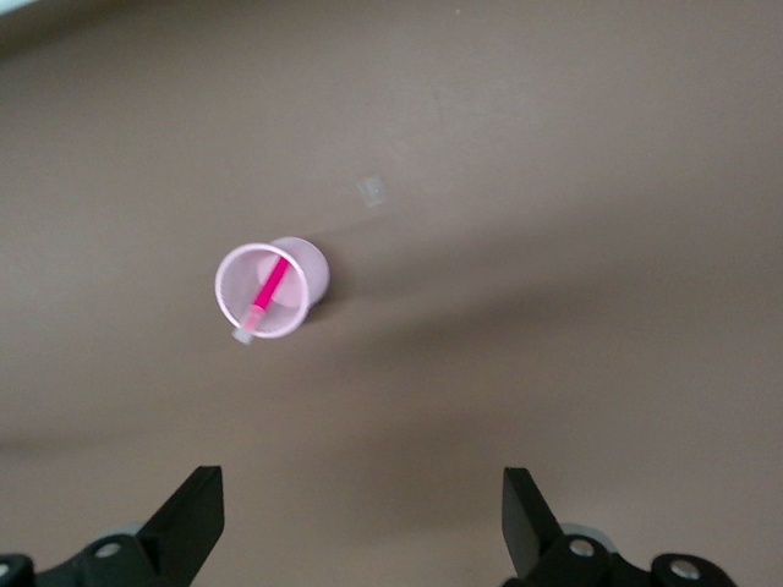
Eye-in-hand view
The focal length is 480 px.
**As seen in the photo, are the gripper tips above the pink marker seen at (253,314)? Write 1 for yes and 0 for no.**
0

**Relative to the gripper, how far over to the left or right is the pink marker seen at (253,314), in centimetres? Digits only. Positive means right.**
-12.3

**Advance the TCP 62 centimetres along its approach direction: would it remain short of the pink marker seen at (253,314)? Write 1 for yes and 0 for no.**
0

